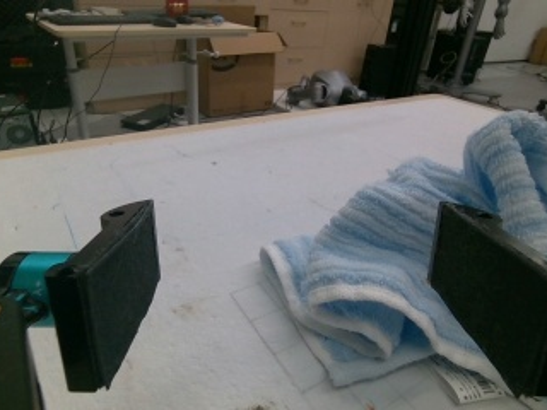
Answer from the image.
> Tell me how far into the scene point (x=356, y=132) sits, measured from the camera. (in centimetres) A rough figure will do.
49
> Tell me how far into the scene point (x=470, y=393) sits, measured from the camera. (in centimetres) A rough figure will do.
18
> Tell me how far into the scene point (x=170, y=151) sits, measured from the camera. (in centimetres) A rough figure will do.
40
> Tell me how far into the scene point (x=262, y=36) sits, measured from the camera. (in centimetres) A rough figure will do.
247
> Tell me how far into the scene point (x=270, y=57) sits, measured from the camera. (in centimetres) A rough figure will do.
254
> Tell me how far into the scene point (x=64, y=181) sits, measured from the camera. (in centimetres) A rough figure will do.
32
